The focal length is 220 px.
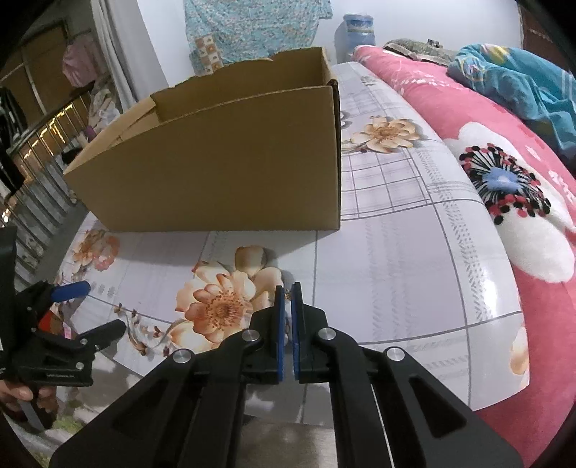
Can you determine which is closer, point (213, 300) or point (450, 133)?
point (213, 300)

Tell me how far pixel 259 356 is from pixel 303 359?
0.016m

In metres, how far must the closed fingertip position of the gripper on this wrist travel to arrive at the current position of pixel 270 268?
0.041

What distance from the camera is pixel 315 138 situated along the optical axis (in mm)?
108

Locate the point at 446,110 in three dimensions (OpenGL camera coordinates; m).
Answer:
(0.237, 0.186, -0.218)

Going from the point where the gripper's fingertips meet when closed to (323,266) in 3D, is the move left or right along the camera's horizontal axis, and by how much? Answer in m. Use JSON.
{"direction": "right", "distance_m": 0.026}

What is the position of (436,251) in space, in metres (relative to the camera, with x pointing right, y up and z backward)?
(0.105, -0.009, -0.129)

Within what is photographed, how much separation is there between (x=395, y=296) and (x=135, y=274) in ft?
0.769

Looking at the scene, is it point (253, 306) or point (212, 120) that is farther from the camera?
point (253, 306)

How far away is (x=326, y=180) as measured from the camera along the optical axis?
13.2cm

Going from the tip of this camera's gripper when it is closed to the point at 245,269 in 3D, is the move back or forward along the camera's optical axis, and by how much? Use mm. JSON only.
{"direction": "forward", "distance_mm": 40}

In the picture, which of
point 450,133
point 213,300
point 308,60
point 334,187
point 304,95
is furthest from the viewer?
point 308,60

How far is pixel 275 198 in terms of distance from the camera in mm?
152

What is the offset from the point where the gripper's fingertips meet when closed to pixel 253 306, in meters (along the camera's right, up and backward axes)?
(-0.024, -0.012, -0.021)

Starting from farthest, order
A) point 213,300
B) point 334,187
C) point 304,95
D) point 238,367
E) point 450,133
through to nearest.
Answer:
point 450,133, point 213,300, point 334,187, point 304,95, point 238,367

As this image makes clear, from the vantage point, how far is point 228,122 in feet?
0.338

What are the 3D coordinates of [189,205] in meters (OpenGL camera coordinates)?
(-0.079, 0.027, -0.169)

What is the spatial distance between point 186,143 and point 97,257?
237 mm

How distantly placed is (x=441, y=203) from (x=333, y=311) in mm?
121

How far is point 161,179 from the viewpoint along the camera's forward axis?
0.144m

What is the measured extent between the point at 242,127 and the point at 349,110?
0.266 metres

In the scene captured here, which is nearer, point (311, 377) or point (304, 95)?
point (311, 377)

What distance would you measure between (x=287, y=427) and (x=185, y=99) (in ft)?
1.379

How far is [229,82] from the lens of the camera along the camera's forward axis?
26.0 cm

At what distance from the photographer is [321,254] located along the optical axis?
16.4 centimetres

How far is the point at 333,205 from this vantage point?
15.0 centimetres

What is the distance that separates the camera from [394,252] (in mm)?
144
